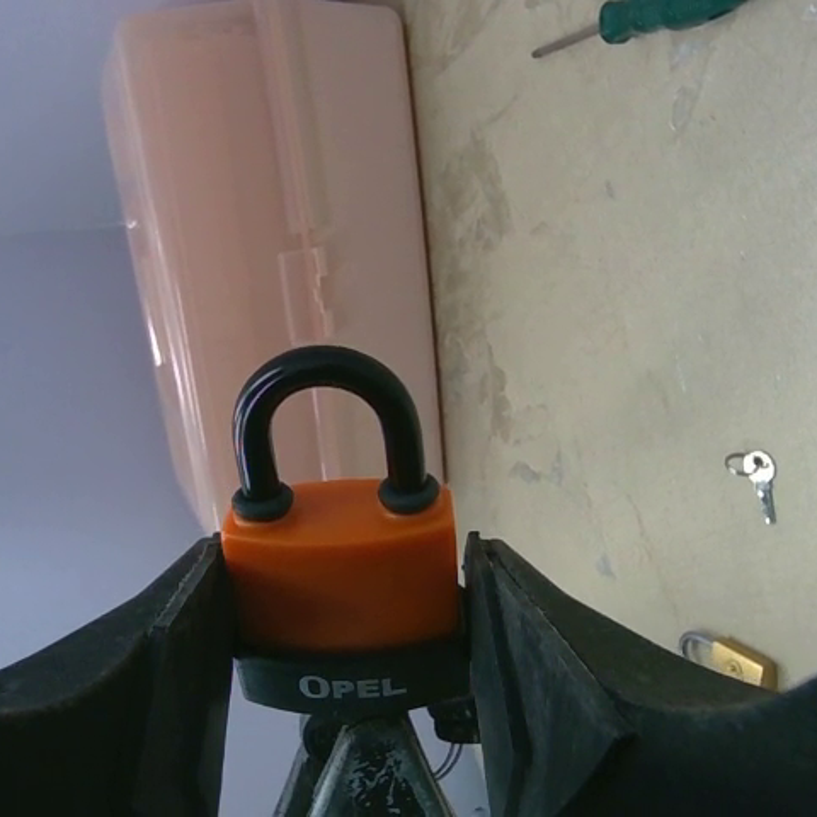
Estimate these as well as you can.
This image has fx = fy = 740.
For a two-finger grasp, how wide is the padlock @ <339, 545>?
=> 4.1 centimetres.
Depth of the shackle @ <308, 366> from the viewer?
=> 12.1 centimetres.
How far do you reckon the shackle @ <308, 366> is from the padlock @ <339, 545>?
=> 3.1 centimetres.
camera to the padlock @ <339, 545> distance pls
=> 12.8 centimetres.
